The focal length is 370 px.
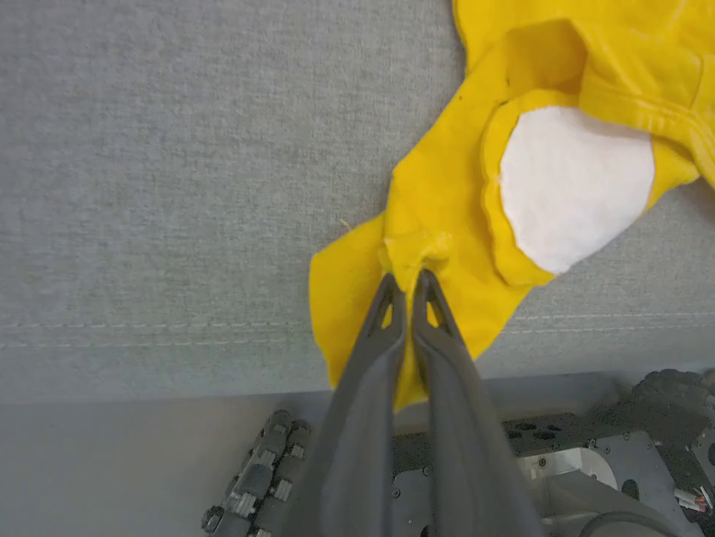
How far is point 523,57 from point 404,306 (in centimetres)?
9.7

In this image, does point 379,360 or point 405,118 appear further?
point 405,118

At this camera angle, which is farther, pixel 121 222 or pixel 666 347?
pixel 666 347

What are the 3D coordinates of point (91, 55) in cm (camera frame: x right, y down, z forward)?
(-8.2, -6.6, 11.5)

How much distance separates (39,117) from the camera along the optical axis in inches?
4.48

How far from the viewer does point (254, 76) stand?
0.398ft

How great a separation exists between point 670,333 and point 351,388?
188 millimetres

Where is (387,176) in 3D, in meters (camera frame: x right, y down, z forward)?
(0.011, -0.033, 0.129)

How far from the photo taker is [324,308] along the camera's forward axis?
12.0 centimetres

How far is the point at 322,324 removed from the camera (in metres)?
0.119

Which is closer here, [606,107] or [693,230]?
[606,107]

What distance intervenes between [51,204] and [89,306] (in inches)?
1.30

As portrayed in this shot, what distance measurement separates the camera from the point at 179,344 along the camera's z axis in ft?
0.425

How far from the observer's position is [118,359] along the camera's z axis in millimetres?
128

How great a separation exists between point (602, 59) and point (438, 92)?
5.4cm

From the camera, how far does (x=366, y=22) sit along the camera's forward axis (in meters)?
0.126

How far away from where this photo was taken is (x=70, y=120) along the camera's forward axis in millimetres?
115
